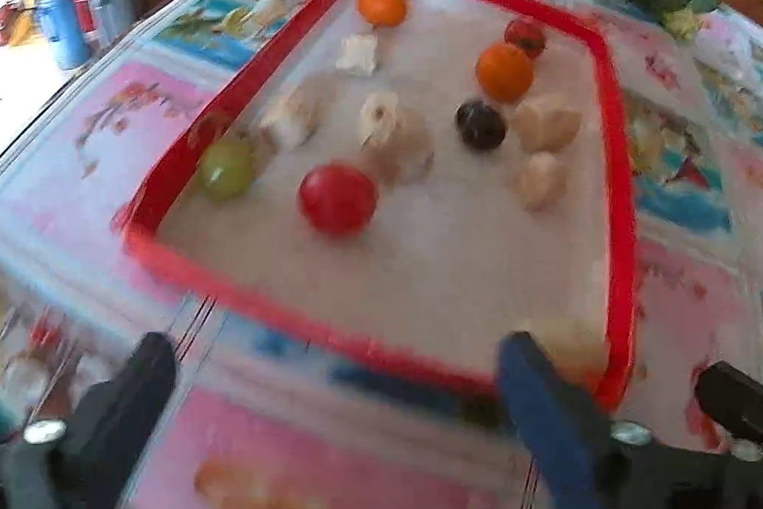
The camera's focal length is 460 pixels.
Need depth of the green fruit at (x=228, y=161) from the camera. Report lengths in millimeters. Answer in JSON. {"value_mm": 195}
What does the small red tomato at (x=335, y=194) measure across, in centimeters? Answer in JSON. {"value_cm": 3.2}
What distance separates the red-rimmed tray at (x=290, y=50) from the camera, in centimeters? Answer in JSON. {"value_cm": 26.2}
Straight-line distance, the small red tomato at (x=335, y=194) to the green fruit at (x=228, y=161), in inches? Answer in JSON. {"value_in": 2.0}
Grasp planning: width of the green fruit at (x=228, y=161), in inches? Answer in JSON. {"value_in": 1.0}
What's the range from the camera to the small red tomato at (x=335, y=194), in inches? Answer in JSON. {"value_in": 7.1}
